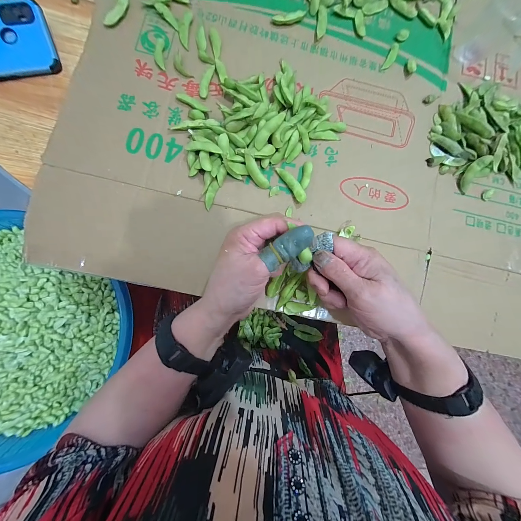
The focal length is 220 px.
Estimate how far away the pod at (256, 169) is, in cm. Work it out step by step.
Edge pixels: (245, 149), (269, 188)
Physical span ≈ 5.8 cm
Apparent span = √((269 − 245)² + (188 − 149)²) = 46 px
Distance = focal length × physical span ÷ apparent span = 220 × 5.8 ÷ 46 = 27.7 cm
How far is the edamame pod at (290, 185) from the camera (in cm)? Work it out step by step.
Edge pixels: (278, 167), (303, 202)
Physical span ≈ 5.6 cm
Apparent span = √((303 − 278)² + (202 − 167)²) = 43 px
Distance = focal length × physical span ÷ apparent span = 220 × 5.6 ÷ 43 = 28.7 cm
